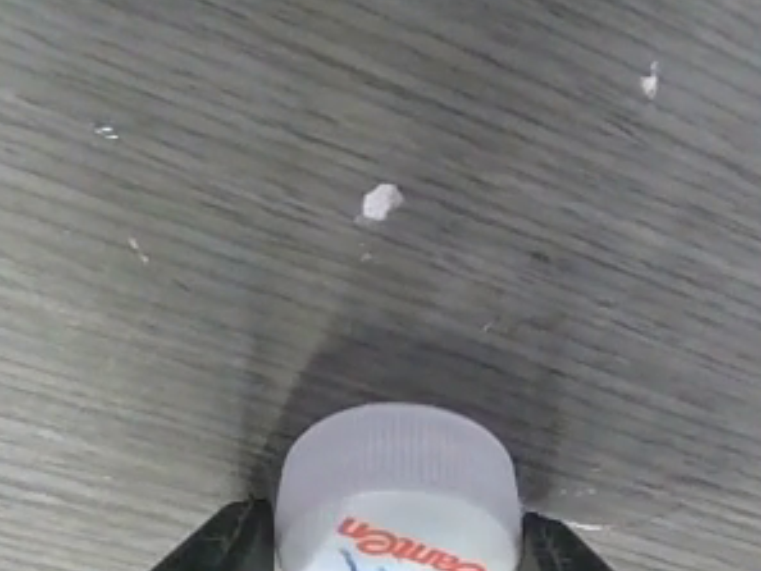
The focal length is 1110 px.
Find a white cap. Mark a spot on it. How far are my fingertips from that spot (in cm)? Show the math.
Where the fingertips would meet: pixel (388, 533), depth ~ 14.9 cm
White cap: pixel (400, 518), depth ~ 13.2 cm
Forward = object depth - fingertip depth = 13.2 - 14.9 = -1.7 cm
Right of the fingertips ~ 0.2 cm
Down from the fingertips ~ -0.4 cm
Distance = sqrt(forward**2 + right**2 + down**2) = sqrt((-1.7)**2 + 0.2**2 + (-0.4)**2) = 1.8 cm
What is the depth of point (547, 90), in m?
0.105
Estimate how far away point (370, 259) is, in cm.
12.0
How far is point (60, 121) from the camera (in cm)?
10.7
